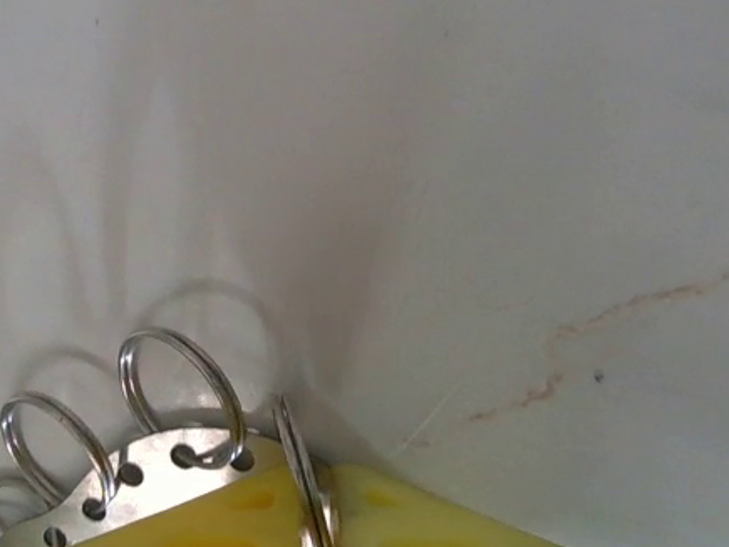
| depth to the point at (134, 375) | 10 centimeters. |
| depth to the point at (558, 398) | 9 centimeters. |
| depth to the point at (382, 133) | 8 centimeters. |
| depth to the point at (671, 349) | 9 centimeters. |
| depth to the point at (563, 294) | 9 centimeters. |
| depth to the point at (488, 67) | 8 centimeters. |
